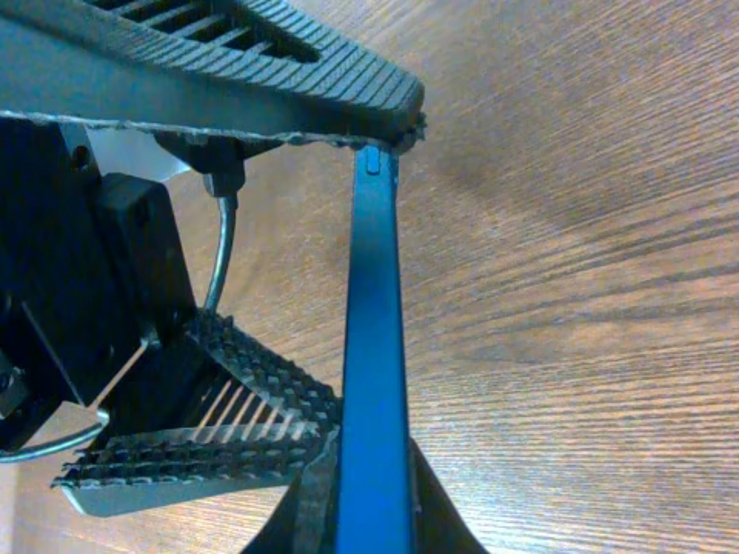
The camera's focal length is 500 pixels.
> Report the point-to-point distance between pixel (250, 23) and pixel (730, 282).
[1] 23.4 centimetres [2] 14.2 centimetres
[2] 14.2 centimetres
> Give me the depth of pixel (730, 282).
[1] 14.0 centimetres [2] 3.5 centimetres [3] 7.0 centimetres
[1] 14.0 centimetres
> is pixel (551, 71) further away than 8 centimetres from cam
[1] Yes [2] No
[1] Yes
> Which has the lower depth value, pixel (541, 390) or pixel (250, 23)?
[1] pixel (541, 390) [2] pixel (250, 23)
[2] pixel (250, 23)
